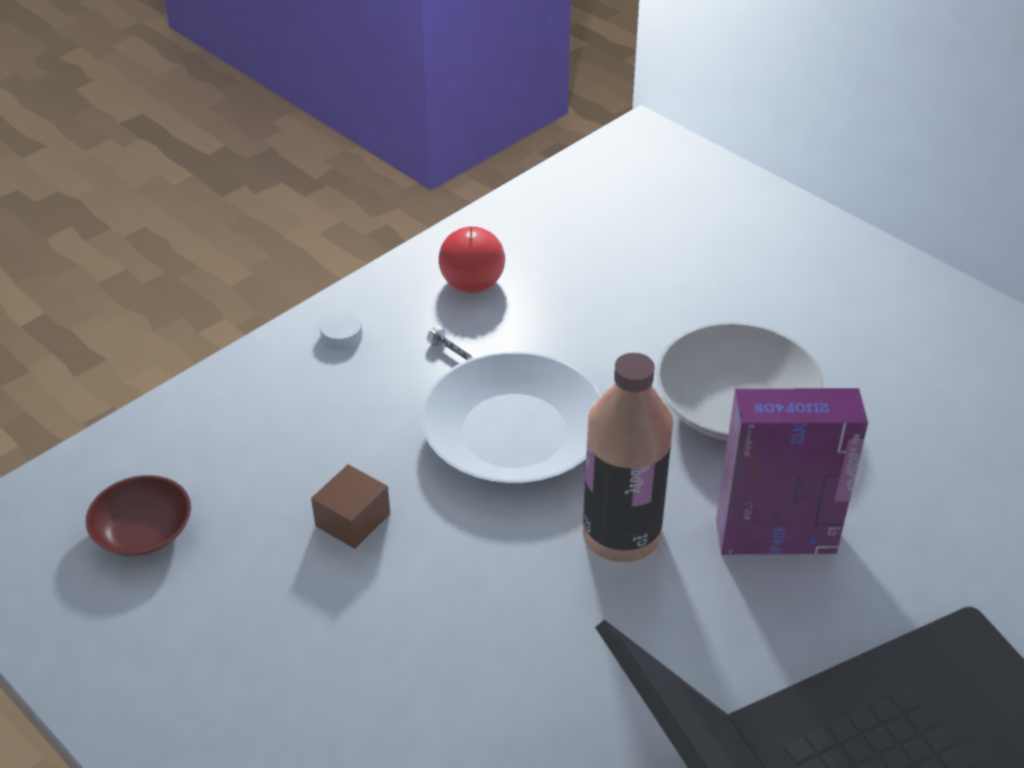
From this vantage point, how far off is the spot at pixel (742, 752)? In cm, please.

98

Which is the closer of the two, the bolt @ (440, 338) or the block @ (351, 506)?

block

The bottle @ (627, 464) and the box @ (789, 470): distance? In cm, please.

13

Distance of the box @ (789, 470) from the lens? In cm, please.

111

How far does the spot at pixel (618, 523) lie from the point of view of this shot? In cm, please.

114

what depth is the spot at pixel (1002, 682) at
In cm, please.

107

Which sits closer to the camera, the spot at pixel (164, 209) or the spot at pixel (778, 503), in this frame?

spot at pixel (778, 503)

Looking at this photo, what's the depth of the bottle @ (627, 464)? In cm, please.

109

